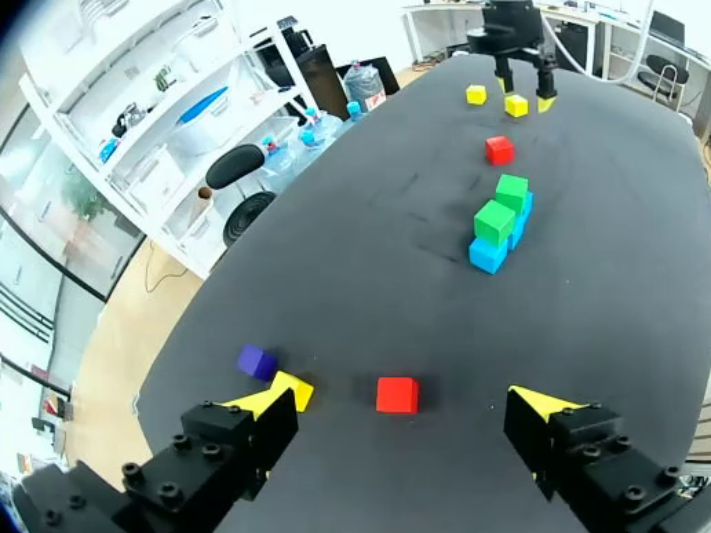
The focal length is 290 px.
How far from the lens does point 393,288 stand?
0.313m

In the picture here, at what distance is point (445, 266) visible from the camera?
11.98 inches

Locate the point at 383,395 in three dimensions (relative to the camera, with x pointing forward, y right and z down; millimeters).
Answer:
(227, 22, 109)

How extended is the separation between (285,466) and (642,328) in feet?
1.317

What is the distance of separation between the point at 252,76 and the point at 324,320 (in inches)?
77.00

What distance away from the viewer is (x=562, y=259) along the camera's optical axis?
254 mm

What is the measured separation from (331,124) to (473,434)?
1.522 m

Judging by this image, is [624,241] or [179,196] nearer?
[624,241]

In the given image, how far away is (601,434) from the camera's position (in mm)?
48

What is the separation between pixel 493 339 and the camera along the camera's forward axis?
24.3 cm

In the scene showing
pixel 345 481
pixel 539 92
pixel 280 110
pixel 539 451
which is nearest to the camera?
pixel 539 451

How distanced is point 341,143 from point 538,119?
0.367 metres

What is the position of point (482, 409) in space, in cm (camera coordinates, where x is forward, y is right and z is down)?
(21.4, 10.9, 12.6)

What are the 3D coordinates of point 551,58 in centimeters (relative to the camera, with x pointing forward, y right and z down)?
(25.4, 25.3, -30.1)

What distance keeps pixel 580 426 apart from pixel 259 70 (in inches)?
84.61

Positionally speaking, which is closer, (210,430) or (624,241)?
(210,430)

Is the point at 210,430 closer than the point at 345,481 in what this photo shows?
Yes

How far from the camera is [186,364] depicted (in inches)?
14.65

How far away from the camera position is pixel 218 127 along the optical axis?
1206 millimetres

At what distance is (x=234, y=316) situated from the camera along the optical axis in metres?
0.380

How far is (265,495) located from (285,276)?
0.906 ft

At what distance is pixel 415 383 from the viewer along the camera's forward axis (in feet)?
0.774

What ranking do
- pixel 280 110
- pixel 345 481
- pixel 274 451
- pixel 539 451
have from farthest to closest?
pixel 280 110, pixel 345 481, pixel 274 451, pixel 539 451
